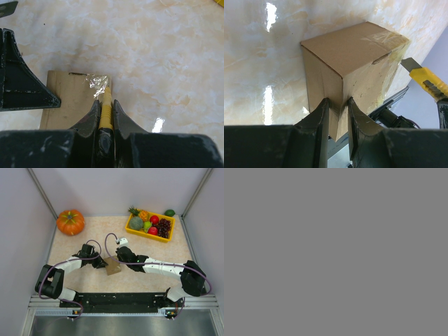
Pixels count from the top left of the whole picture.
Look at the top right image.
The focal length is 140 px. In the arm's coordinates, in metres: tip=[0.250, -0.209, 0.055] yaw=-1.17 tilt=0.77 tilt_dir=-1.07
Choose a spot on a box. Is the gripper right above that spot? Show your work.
Box: pixel (353, 56)
Going straight down, the gripper lands at: (338, 101)
Gap right in the picture ≈ 0.016 m
Gap up in the picture ≈ 0.052 m
Picture right, in the arm's axes = (cos(yaw), sin(yaw)) = (cos(-1.17), sin(-1.17)) = (0.390, -0.921)
Picture up, in the arm's axes = (-sin(yaw), cos(yaw)) = (0.921, 0.390)
Move = gap right × picture right + gap up × picture up = 0.016 × (0.390, -0.921) + 0.052 × (0.921, 0.390) = (0.054, 0.006) m
New position = tip + move = (0.250, -0.209) + (0.054, 0.006) = (0.304, -0.203) m
Length of the move = √(0.054² + 0.006²) = 0.054 m
Lined up (within 0.02 m)? 0.054 ≥ 0.02, so no
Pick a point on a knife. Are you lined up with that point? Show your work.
Knife: pixel (425, 79)
Going straight down, the gripper lands at: (338, 101)
Gap right in the picture ≈ 0.086 m
Gap up in the picture ≈ 0.011 m
Picture right, in the arm's axes = (cos(yaw), sin(yaw)) = (cos(-1.17), sin(-1.17)) = (0.390, -0.921)
Picture up, in the arm's axes = (-sin(yaw), cos(yaw)) = (0.921, 0.390)
Move = gap right × picture right + gap up × picture up = 0.086 × (0.390, -0.921) + 0.011 × (0.921, 0.390) = (0.044, -0.075) m
New position = tip + move = (0.250, -0.209) + (0.044, -0.075) = (0.294, -0.284) m
Length of the move = √(0.044² + (-0.075)²) = 0.087 m
Lined up (within 0.02 m)? 0.087 ≥ 0.02, so no
